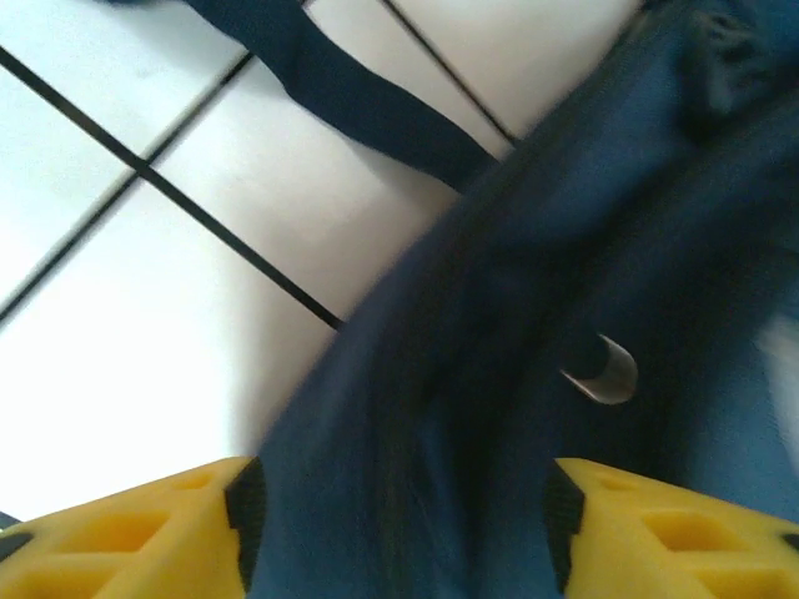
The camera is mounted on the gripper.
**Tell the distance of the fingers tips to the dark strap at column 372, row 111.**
Distance is 12.5 cm.

